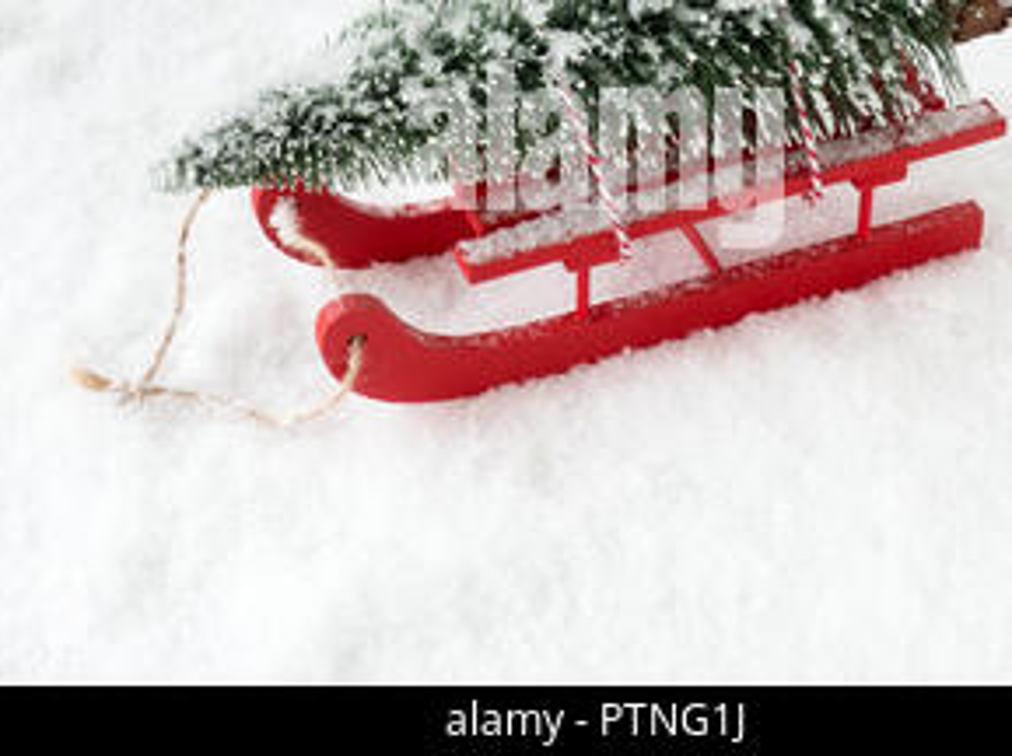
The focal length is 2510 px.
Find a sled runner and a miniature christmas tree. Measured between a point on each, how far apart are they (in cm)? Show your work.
Sled runner: pixel (597, 243), depth ≈ 45.2 cm
Miniature christmas tree: pixel (653, 12), depth ≈ 43.5 cm
Gap across the image ≈ 4.2 cm
Depth gap = 45.2 − 43.5 = 1.7 cm
Distance = √(gap across the image² + depth gap²) = √(4.2² + 1.7²) = 4.5 cm
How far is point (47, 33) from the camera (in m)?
0.553
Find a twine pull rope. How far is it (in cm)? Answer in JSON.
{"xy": [208, 397], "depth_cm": 46.6}
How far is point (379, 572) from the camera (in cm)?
43.7
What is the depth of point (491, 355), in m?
0.461
